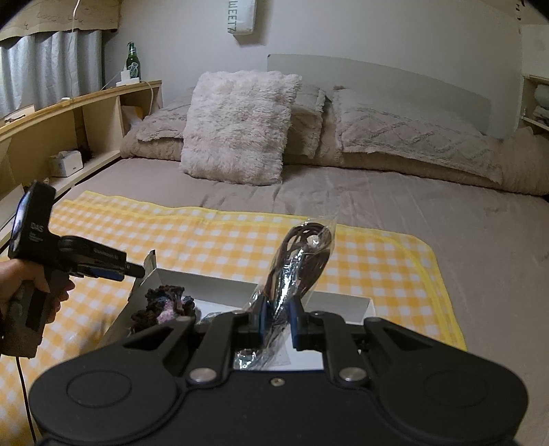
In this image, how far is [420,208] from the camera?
62.2 cm

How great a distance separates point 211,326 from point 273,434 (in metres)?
0.052

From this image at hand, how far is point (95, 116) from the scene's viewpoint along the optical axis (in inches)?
32.42

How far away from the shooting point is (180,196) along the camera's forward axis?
66.8cm

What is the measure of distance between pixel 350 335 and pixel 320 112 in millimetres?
937

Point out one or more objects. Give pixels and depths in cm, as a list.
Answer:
- headboard [395, 82]: 93.9 cm

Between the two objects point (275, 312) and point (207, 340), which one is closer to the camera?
point (207, 340)

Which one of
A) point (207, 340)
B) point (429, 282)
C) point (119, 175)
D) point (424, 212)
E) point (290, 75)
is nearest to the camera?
point (207, 340)

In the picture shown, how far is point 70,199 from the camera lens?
1.952 ft

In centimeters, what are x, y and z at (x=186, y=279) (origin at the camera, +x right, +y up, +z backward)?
(-13.9, -6.1, -35.4)

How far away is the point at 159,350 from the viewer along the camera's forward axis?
0.063 meters

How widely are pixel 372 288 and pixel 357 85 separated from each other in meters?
0.995

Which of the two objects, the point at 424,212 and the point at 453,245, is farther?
the point at 424,212

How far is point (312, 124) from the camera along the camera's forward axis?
2.679 feet

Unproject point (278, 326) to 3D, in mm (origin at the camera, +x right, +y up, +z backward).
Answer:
(-2, -47, -131)

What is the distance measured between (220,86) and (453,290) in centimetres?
82.0

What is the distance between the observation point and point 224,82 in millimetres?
685

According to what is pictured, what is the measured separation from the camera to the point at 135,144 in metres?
0.852
